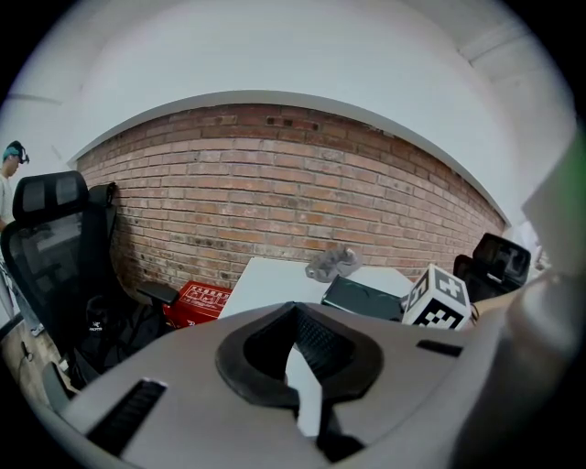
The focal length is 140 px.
Q: I want to know how far the spot at pixel (238, 170) is from the camera.
A: 21.7in.
Q: I'd like the distance from the camera to the spot at pixel (306, 243).
A: 25.5in.
Q: In this picture, how far from the camera is the spot at pixel (179, 218)?
A: 23.4in.
Q: What is the true 3D distance from the spot at pixel (207, 122) to the spot at pixel (181, 282)?
A: 35.6in.
Q: What's the depth to the spot at pixel (394, 172)?
A: 22.3in.
